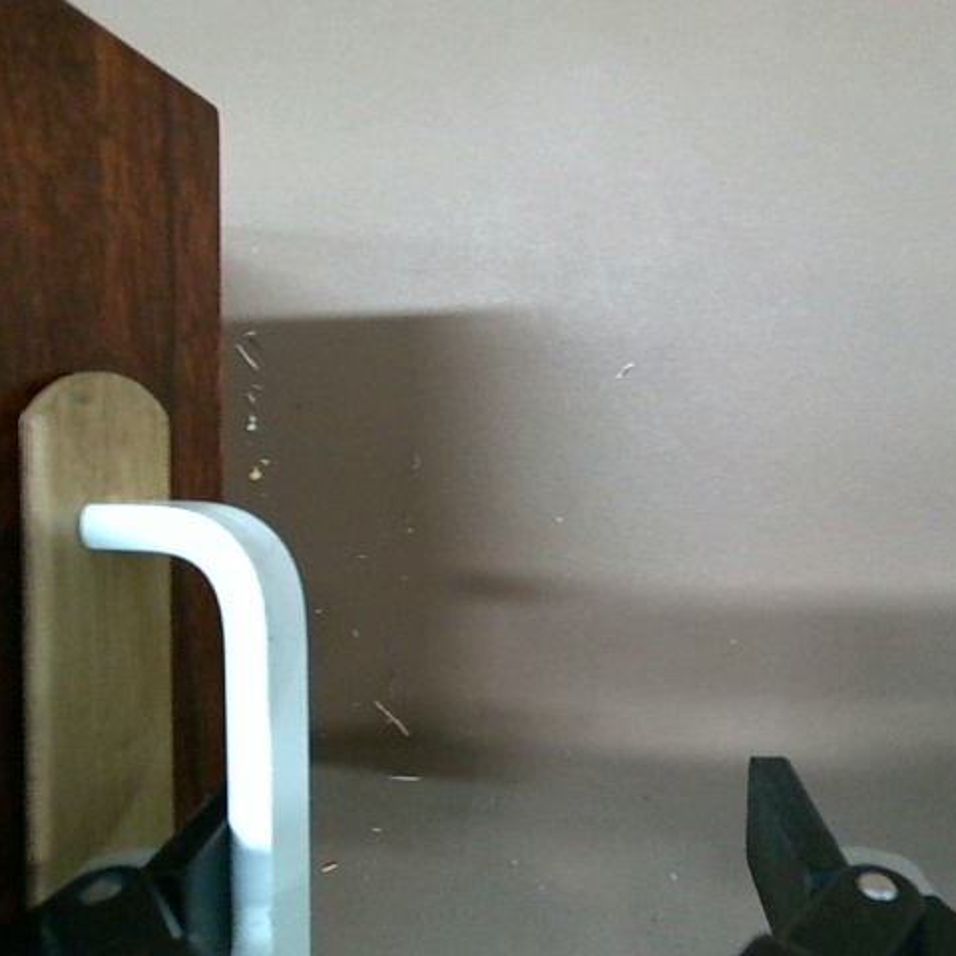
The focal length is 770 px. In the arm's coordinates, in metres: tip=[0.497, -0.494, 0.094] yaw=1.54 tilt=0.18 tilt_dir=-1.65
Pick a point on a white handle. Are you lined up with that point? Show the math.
White handle: pixel (238, 552)
Going straight down, the gripper lands at: (598, 642)
Error right in the picture ≈ -0.030 m
Error up in the picture ≈ 0.056 m
Picture right, in the arm's axes = (cos(yaw), sin(yaw)) = (cos(1.54), sin(1.54)) = (0.031, 1.000)
Picture up, in the arm's axes = (-sin(yaw), cos(yaw)) = (-1.000, 0.031)
Move = error right × picture right + error up × picture up = -0.030 × (0.031, 1.000) + 0.056 × (-1.000, 0.031) = (-0.057, -0.028) m
New position = tip + move = (0.497, -0.494) + (-0.057, -0.028) = (0.440, -0.522) m
Distance to move = √((-0.057)² + (-0.028)²) = 0.064 m
Lined up (within 0.02 m)? 0.064 ≥ 0.02, so no
